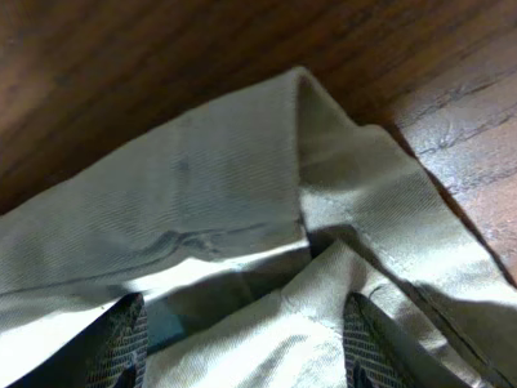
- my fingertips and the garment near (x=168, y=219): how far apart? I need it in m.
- Looks like 0.038 m.
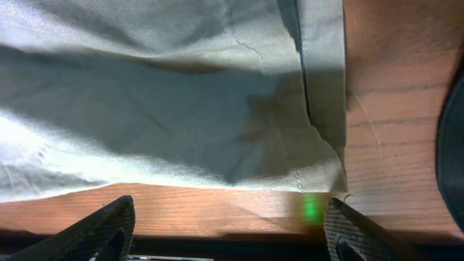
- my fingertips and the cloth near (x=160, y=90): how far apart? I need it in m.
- Looks like 0.080 m.
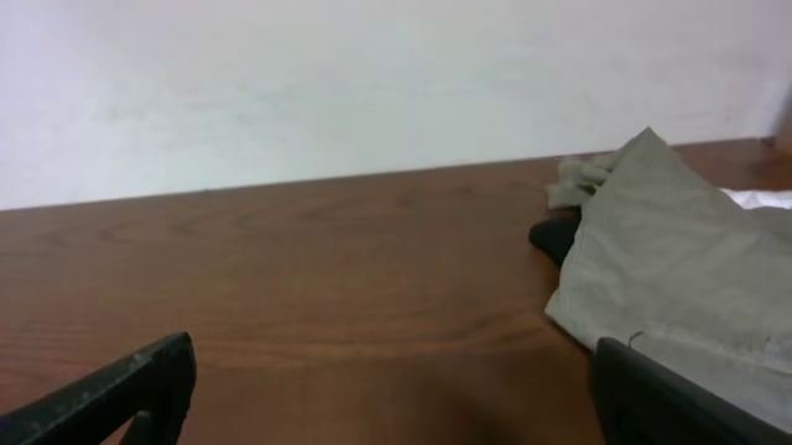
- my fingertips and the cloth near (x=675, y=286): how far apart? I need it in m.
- Looks like 0.309 m.
